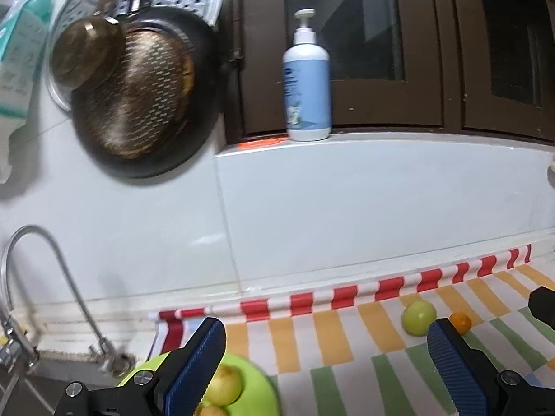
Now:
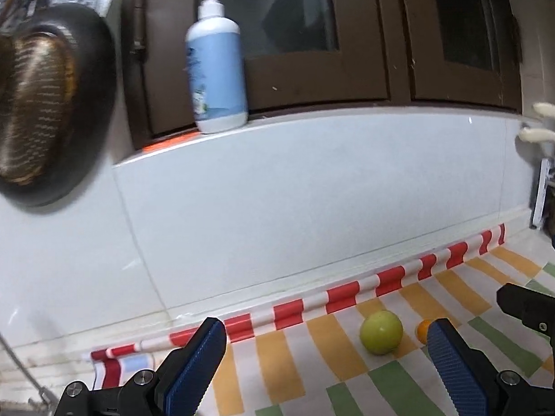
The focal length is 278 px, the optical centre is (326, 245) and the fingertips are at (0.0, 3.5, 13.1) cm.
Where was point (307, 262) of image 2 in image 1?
[364, 256]
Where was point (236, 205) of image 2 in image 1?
[315, 202]
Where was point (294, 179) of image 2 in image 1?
[364, 187]
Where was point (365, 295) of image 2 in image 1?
[408, 290]
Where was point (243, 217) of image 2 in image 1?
[319, 212]
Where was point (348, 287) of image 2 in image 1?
[395, 280]
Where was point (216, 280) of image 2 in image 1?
[286, 262]
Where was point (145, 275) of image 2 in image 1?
[227, 249]
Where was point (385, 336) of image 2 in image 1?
[422, 321]
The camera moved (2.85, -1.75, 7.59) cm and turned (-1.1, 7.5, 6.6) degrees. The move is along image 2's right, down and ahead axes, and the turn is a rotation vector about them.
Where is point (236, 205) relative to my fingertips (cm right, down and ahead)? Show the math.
Match in image 1: (315, 202)
Lens distortion: too large to triangulate
Depth by eye ≈ 28.9 cm
Right of the camera ≈ -9.8 cm
Down from the camera ≈ -4.3 cm
Offset = (right, down, depth) - fingertips = (-9.8, -4.3, 28.9) - (0.0, 3.5, 13.1) = (-9.8, -7.8, 15.8) cm
If I closed now, would that point be between the fingertips? no
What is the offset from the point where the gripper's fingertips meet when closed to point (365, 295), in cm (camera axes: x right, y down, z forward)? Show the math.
Match in image 1: (408, 290)
Lens distortion: small
Corrected for the turn = (408, 290) rotated by (1.1, -7.5, -6.6) degrees = (374, 276)
Shift in y = 276 - 295 = -19 px
Pixels from centre = 276 - 245 = 31 px
Depth = (focal length × move down - pixels from centre × move ahead) / shift = (278 × (-1.75) - 31 × 7.59) / (-19) = (-486.5 - 235.29) / (-19) = -721.79 / (-19) = 38.0 cm
Right of the camera ≈ 5.4 cm
Down from the camera ≈ 7.0 cm
Offset = (right, down, depth) - fingertips = (5.4, 7.0, 38.0) - (0.0, 3.5, 13.1) = (5.4, 3.5, 24.9) cm
If I closed now, would that point be between the fingertips? no
